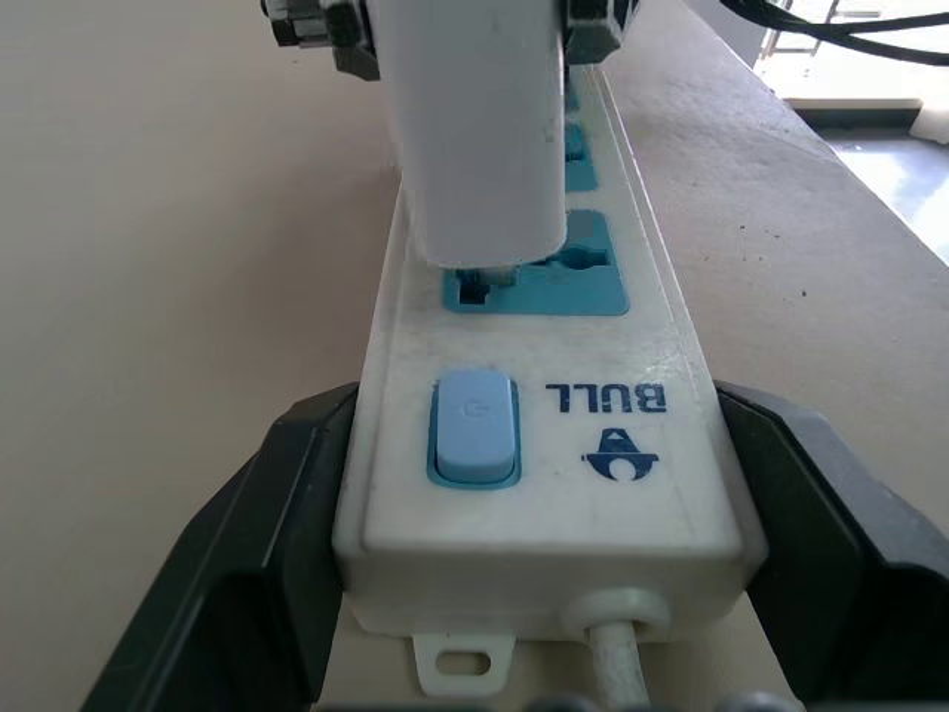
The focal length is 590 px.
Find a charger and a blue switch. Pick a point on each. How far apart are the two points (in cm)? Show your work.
Charger: pixel (475, 134), depth ≈ 7.7 cm
Blue switch: pixel (475, 430), depth ≈ 8.3 cm
Offset in the image plane ≈ 4.0 cm
Depth offset = 8.3 − 7.7 = 0.6 cm
Distance = √(offset in the image plane² + depth offset²) = √(4.0² + 0.6²) = 4.0 cm
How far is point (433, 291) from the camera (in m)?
0.11
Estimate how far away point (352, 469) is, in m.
0.08
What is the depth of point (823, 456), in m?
0.07
